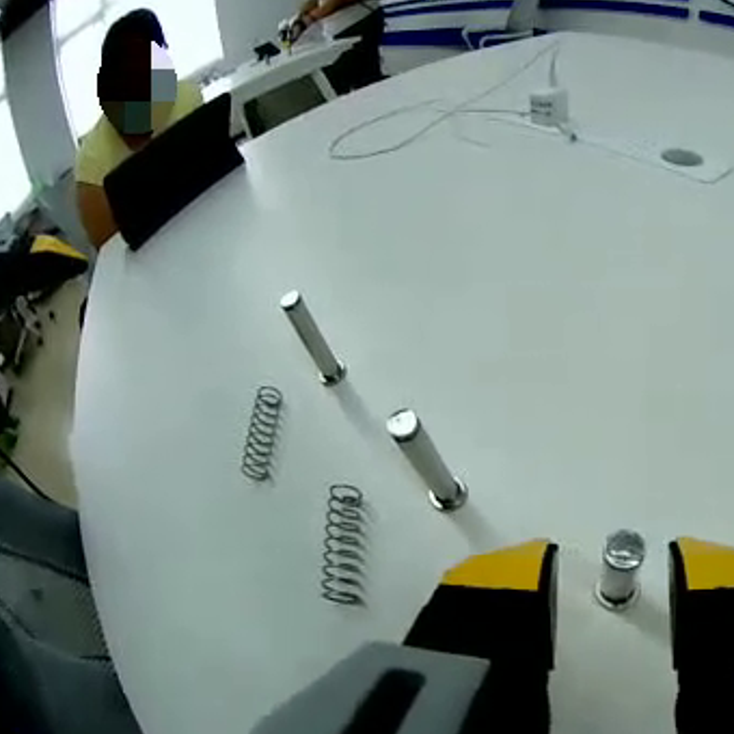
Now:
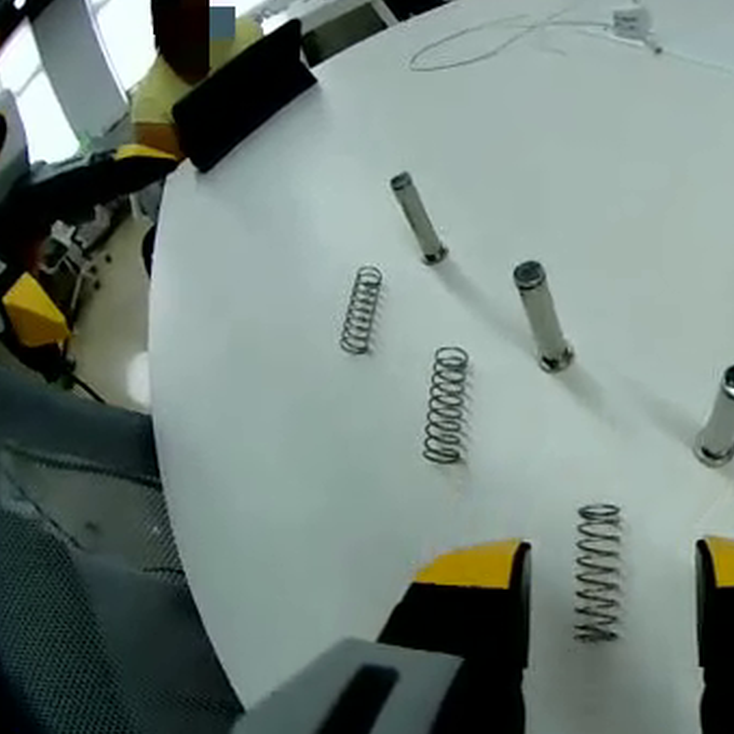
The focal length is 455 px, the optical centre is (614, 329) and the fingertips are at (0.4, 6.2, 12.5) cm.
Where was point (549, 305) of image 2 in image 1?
[431, 450]
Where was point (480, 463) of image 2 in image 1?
[378, 604]
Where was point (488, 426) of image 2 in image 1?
[384, 566]
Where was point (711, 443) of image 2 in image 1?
[609, 590]
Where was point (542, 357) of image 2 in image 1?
[435, 496]
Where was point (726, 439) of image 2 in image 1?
[624, 586]
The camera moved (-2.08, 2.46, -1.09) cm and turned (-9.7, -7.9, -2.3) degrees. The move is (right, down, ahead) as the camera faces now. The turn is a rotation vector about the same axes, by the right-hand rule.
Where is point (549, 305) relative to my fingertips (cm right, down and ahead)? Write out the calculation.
Match in image 1: (431, 450)
Lens distortion: too large to triangulate
Depth ≈ 16.9 cm
Right of the camera = (x - centre x) · depth / focal length = (549 - 614) · 16.9 / 455 = -2.4 cm
Down from the camera = (y - centre y) · depth / focal length = (305 - 329) · 16.9 / 455 = -0.9 cm
From the fingertips = (right, down, depth) - fingertips = (-2.4, -0.9, 16.9) - (0.4, 6.2, 12.5) = (-2.8, -7.1, 4.4) cm
Between the fingers? no
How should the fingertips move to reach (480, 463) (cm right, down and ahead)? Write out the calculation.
Match in image 1: (378, 604)
Lens distortion: too large to triangulate
Depth ≈ 17.8 cm
Right of the camera ≈ -5.6 cm
Down from the camera ≈ 5.6 cm
From the fingertips = (right, down, depth) - fingertips = (-5.6, 5.6, 17.8) - (0.4, 6.2, 12.5) = (-6.0, -0.6, 5.3) cm
Between the fingers? no
